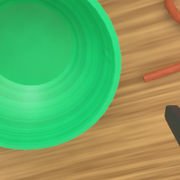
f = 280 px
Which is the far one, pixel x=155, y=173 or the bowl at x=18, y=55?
Pixel x=155, y=173
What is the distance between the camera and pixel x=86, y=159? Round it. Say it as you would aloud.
Nine inches
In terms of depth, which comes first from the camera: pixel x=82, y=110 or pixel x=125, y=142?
Pixel x=82, y=110
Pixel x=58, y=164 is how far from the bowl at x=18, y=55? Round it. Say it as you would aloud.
Four inches
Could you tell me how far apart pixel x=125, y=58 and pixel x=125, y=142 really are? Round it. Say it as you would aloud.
Three inches
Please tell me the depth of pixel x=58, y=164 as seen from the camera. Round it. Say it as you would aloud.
Nine inches
